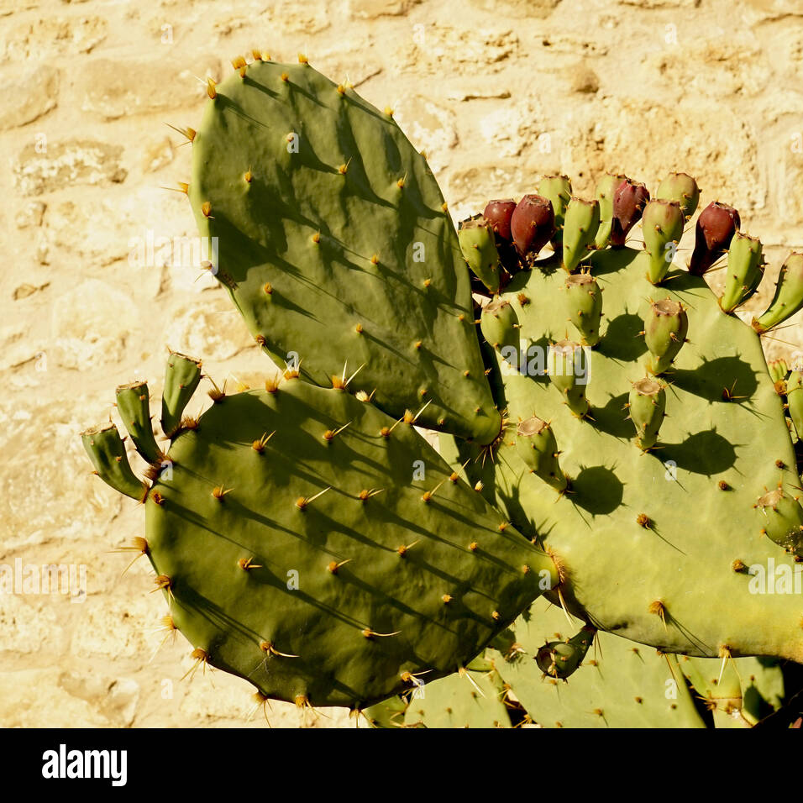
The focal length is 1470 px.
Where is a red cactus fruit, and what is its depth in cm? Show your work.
Position in the image: (712, 235)
Opposite edges: (695, 275), (727, 204)
Size in the image = √((727 − 695)² + (275 − 204)²) = 78 px
Actual size ≈ 6.2 cm
Depth = focal length × actual size / size in the image = 1470 × 6.2 / 78 = 116.8 cm
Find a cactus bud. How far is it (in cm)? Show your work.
Position in the image: (661, 236)
Opposite edges: (656, 283), (664, 201)
Size in the image = √((664 − 656)² + (283 − 201)²) = 82 px
Actual size ≈ 6.4 cm
Depth = focal length × actual size / size in the image = 1470 × 6.4 / 82 = 114.7 cm
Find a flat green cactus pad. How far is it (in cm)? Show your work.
Position in the image: (666, 487)
Opposite edges: (552, 265), (748, 651)
Size in the image = √((748 − 552)² + (651 − 265)²) = 433 px
Actual size ≈ 33.5 cm
Depth = focal length × actual size / size in the image = 1470 × 33.5 / 433 = 113.7 cm
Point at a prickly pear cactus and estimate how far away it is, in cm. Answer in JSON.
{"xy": [604, 440], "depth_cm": 114.7}
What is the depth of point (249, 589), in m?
1.022
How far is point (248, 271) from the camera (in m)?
1.102
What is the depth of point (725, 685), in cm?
124.5
